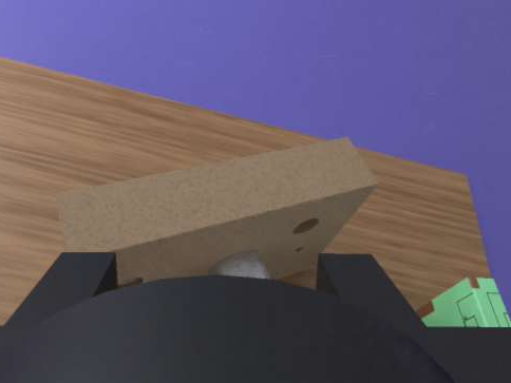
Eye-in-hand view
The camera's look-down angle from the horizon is 52°.
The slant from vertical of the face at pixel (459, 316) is 0°.
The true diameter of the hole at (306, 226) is 1.5 centimetres.
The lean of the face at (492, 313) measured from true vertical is 90°.
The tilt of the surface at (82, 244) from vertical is 90°.
